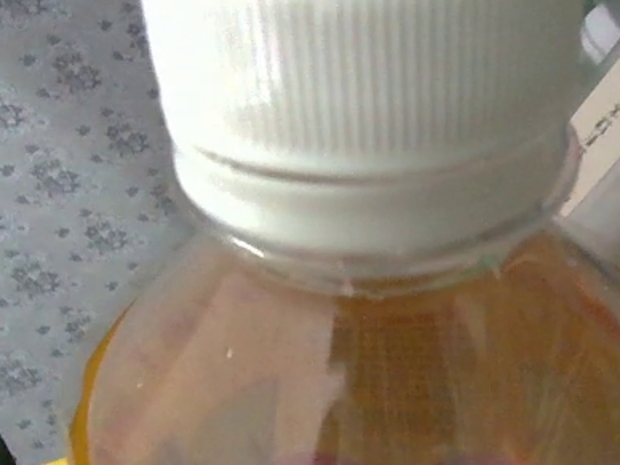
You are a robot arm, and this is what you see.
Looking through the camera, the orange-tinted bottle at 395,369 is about 5.8 centimetres away.
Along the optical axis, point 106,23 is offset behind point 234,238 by 63.3 centimetres.
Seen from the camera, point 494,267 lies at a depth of 6.0 centimetres.
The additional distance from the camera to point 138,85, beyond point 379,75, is 68.0 centimetres.
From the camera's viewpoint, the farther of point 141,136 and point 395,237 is point 141,136.
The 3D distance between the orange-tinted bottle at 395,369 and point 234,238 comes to 2.0 centimetres.
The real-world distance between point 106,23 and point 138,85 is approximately 7.2 centimetres.
